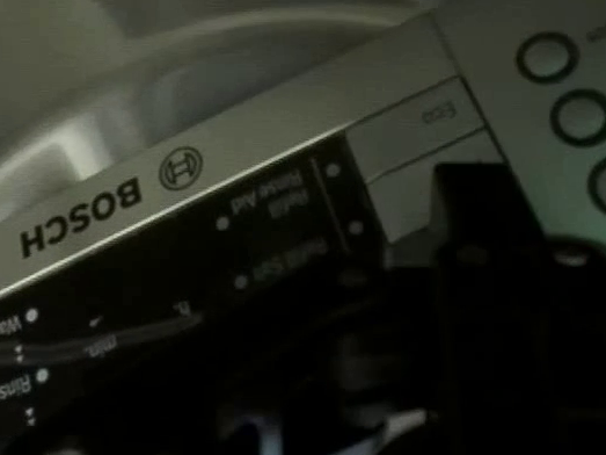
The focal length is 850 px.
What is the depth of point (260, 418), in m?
0.101
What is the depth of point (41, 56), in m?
0.274
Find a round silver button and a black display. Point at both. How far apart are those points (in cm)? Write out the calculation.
Round silver button: pixel (547, 55), depth ≈ 18.7 cm
Black display: pixel (12, 359), depth ≈ 20.0 cm
Difference in the image plane ≈ 14.1 cm
Depth difference = 20.0 − 18.7 = 1.3 cm
Total distance = √(difference in the image plane² + depth difference²) = √(14.1² + 1.3²) = 14.2 cm
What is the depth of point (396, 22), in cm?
22.9
